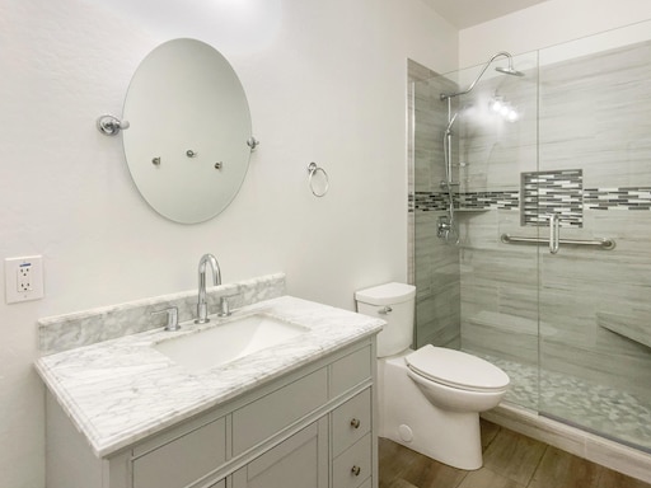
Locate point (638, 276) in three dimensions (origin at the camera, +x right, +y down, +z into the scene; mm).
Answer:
(1829, 189, 2316)

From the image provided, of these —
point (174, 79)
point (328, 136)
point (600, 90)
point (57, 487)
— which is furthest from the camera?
point (600, 90)

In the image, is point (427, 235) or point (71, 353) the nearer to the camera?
point (71, 353)

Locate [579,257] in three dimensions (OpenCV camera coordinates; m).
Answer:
(1.60, 0.08, 2.48)

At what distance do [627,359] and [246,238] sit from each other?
2.43 metres

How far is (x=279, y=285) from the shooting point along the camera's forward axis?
158 cm

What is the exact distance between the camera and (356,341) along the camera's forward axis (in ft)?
4.00

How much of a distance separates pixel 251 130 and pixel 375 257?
3.51ft

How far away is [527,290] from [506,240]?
356mm

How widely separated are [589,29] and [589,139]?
0.73 metres

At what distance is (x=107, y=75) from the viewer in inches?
42.1

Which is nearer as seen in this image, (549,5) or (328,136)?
(328,136)

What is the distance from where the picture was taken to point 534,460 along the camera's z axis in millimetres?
1929

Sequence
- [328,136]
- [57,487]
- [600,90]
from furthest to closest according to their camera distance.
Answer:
[600,90] → [328,136] → [57,487]

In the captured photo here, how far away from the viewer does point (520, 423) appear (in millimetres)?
2165

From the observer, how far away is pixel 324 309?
1.43 meters

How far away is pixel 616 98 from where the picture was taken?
7.61 ft

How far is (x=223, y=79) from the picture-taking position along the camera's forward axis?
4.43ft

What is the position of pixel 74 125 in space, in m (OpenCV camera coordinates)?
(-0.70, -0.33, 1.00)

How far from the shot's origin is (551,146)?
8.23 feet

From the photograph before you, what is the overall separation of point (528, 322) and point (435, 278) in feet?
2.19

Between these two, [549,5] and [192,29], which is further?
[549,5]

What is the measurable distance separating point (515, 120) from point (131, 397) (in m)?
2.68
